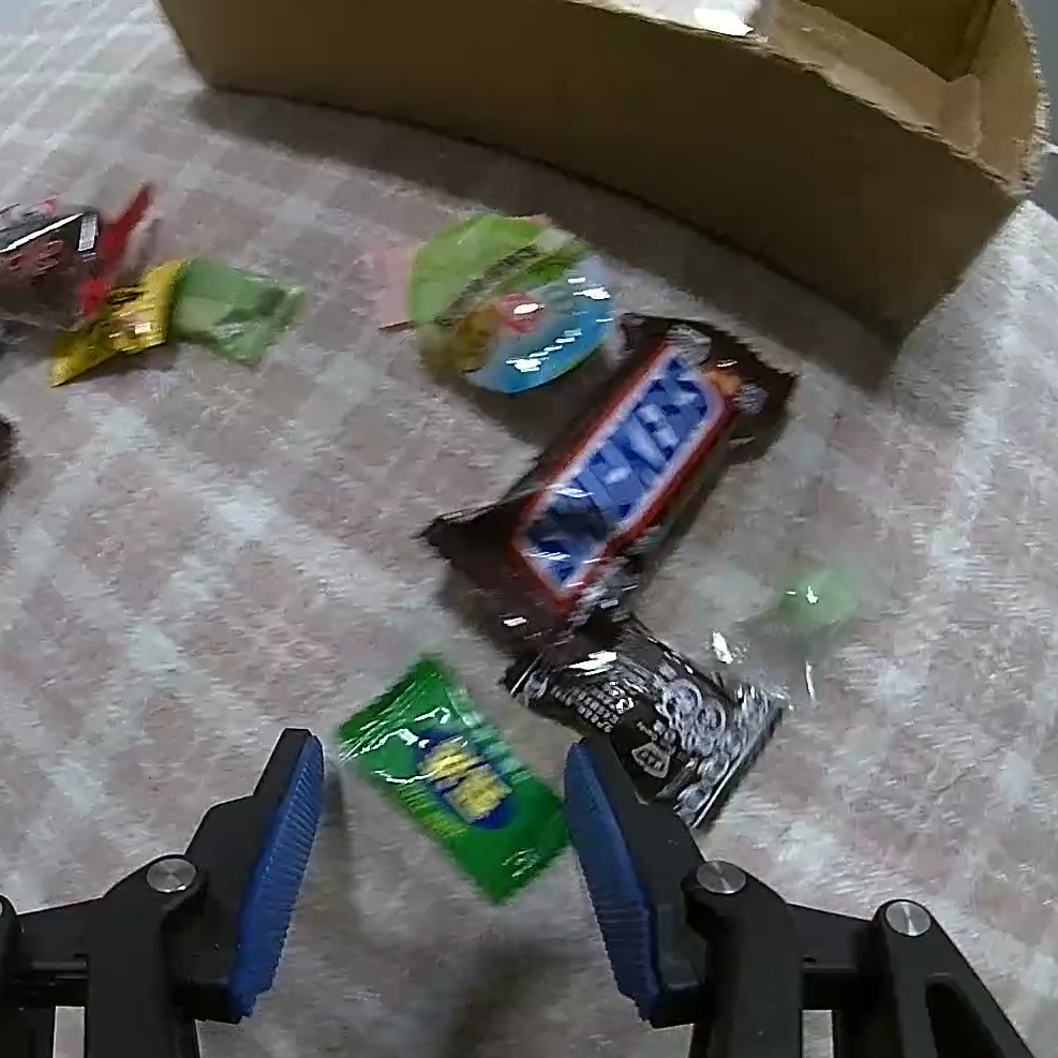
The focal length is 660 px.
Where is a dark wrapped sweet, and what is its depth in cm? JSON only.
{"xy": [649, 720], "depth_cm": 11.5}
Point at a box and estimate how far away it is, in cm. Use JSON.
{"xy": [595, 88], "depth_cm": 11.4}
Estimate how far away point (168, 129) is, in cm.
18.2
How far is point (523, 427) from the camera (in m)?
0.141
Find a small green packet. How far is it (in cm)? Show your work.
Pixel: (456, 779)
Edge pixels: (415, 821), (505, 740)
Size in the image = √((505 - 415)² + (821 - 740)²) = 121 px
Real size ≈ 2.4 cm
Depth = focal length × real size / size in the image = 660 × 2.4 / 121 = 13.1 cm
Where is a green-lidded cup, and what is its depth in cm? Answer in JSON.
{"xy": [515, 308], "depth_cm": 12.6}
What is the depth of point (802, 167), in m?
0.102
